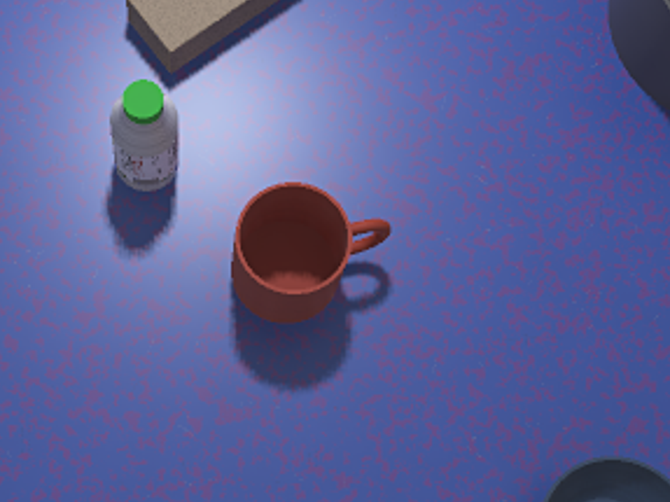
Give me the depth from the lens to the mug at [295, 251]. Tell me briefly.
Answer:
Around 116.4 cm.
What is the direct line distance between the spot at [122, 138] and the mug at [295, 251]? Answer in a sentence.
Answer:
They're about 17.2 cm apart.
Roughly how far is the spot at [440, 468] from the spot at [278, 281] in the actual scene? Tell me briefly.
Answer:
Close to 19.2 cm.
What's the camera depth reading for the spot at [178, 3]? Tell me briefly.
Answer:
117.5 cm or so.
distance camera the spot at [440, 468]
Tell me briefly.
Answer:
Looks like 112.9 cm.
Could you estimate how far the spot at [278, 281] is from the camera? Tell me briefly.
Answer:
Looks like 115.6 cm.
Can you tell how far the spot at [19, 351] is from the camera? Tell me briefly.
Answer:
About 112.1 cm.
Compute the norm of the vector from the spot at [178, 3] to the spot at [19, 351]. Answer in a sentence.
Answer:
I get 30.6 cm.
